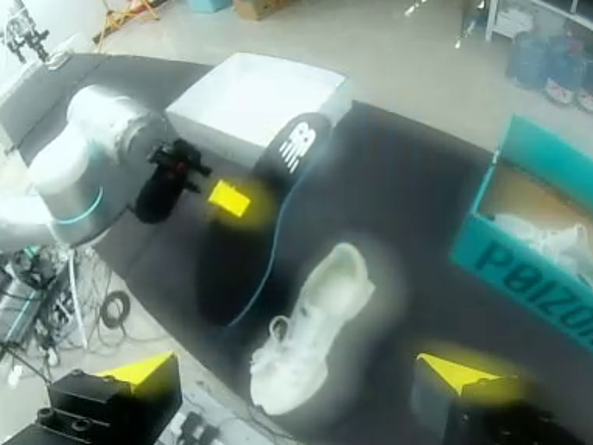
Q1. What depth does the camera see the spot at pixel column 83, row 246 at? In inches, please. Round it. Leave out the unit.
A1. 18

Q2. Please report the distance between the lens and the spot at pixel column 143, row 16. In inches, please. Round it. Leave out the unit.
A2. 151

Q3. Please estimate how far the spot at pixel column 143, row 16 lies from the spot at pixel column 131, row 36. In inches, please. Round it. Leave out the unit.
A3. 29

